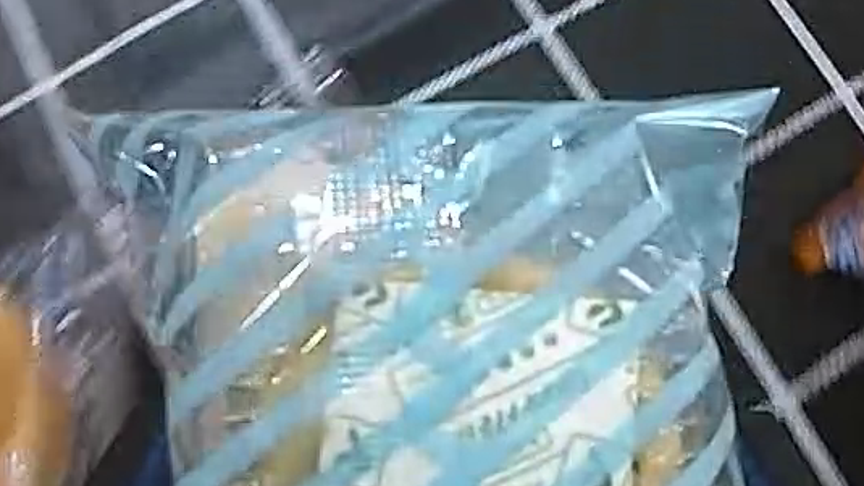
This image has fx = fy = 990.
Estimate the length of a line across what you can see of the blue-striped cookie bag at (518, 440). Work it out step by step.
True size ≈ 5.6 cm
Edges: (169, 453), (738, 433)
Size in pixels = sqrt((738 - 169)^2 + (453 - 433)^2) = 569 px
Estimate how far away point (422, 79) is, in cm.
19.9
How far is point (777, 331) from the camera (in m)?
0.184
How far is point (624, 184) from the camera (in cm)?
9.7
